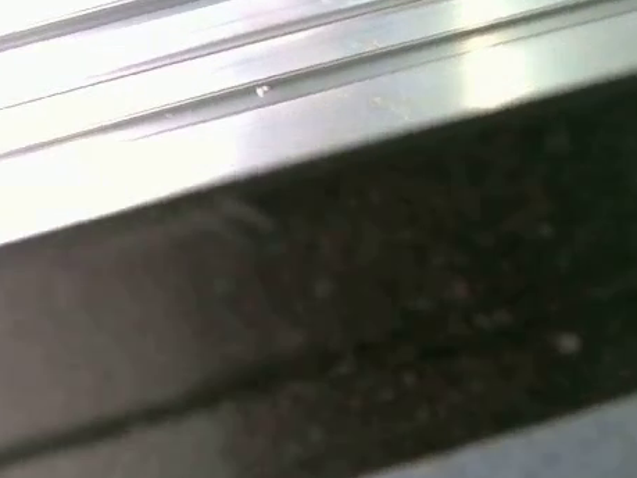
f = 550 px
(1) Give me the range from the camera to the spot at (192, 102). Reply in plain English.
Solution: Around 184 mm.
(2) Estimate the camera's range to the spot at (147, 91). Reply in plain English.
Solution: The depth is 184 mm.
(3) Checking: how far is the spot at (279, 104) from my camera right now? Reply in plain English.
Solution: Depth: 184 mm.
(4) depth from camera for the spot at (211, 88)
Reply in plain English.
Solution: Around 184 mm.
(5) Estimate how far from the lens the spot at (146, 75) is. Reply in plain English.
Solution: Approximately 184 mm.
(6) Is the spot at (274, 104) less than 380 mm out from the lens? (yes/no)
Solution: yes
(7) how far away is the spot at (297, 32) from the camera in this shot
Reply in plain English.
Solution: 186 mm, roughly.
